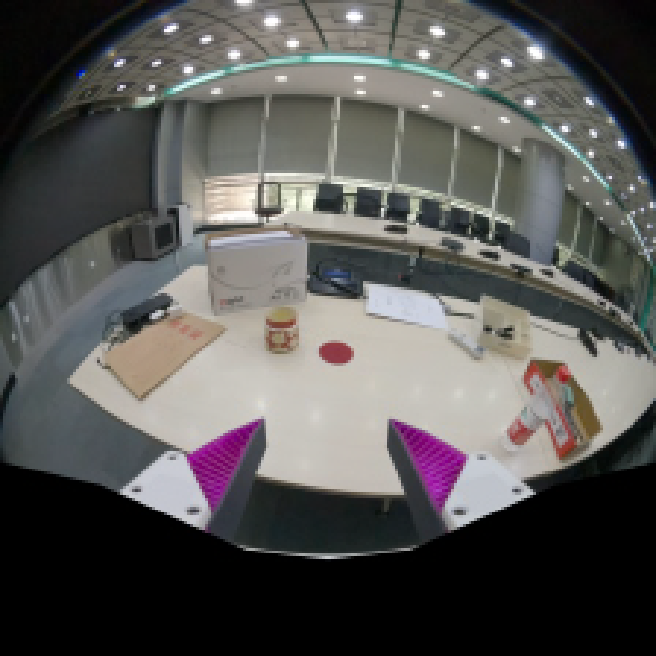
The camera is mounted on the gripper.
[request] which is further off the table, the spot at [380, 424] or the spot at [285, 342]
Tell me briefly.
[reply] It's the spot at [285, 342].
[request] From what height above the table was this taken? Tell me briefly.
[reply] The camera is at 16.7 inches.
